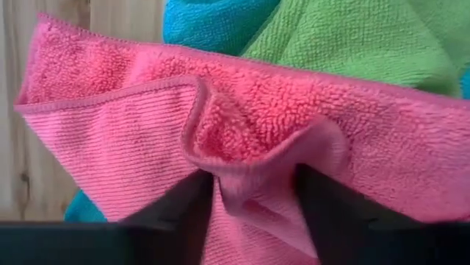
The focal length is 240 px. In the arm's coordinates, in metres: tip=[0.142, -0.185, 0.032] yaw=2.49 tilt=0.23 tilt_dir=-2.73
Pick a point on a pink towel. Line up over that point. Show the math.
Pink towel: pixel (242, 140)
Spot straight below the gripper: (258, 176)
Offset right in the picture ≈ -0.007 m
Offset up in the picture ≈ 0.017 m
Picture right, in the arm's axes = (cos(yaw), sin(yaw)) = (cos(2.49), sin(2.49)) = (-0.795, 0.606)
Picture up, in the arm's axes = (-sin(yaw), cos(yaw)) = (-0.606, -0.795)
Move = offset right × picture right + offset up × picture up = -0.007 × (-0.795, 0.606) + 0.017 × (-0.606, -0.795) = (-0.005, -0.018) m
New position = tip + move = (0.142, -0.185) + (-0.005, -0.018) = (0.137, -0.203) m
Length of the move = √((-0.005)² + (-0.018)²) = 0.019 m
Already lined up (within 0.02 m)? 0.019 < 0.02, so yes
